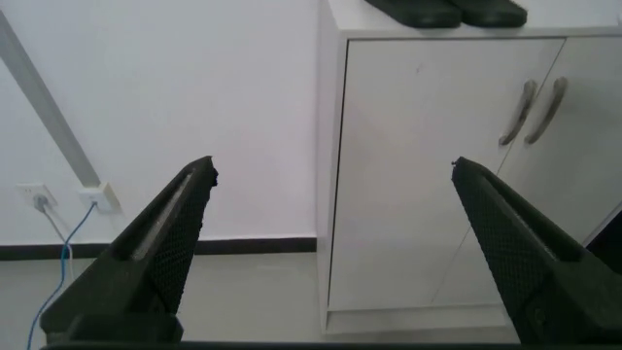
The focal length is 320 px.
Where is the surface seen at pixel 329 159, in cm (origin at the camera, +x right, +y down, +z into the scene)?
(3.5, -3.2, 49.4)

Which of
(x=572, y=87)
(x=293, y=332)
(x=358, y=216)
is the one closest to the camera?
(x=572, y=87)

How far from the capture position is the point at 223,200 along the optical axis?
0.92 metres

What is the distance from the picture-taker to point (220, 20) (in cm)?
61.8

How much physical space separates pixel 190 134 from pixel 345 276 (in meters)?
0.50

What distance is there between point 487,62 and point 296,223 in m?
0.72

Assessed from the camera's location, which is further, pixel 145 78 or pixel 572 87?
pixel 145 78

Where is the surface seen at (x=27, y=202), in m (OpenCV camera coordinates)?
(-0.775, 0.061, 0.871)

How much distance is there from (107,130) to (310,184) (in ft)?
1.72

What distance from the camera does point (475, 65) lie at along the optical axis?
396 millimetres

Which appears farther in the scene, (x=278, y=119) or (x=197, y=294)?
(x=197, y=294)

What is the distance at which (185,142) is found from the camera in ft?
2.58

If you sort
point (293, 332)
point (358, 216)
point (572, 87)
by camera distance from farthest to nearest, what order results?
1. point (293, 332)
2. point (358, 216)
3. point (572, 87)

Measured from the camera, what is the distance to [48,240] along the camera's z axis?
0.98 metres

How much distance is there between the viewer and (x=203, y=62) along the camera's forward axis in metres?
0.67

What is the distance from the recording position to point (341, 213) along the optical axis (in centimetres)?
56.1

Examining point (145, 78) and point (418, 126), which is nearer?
point (418, 126)

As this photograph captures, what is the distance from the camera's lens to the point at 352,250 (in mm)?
645

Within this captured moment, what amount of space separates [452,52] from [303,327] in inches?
32.34

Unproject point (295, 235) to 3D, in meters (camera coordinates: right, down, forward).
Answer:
(-0.039, 0.182, 1.047)

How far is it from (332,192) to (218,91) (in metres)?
0.38

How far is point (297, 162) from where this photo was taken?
0.84 metres

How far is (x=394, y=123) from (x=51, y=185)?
0.91 meters
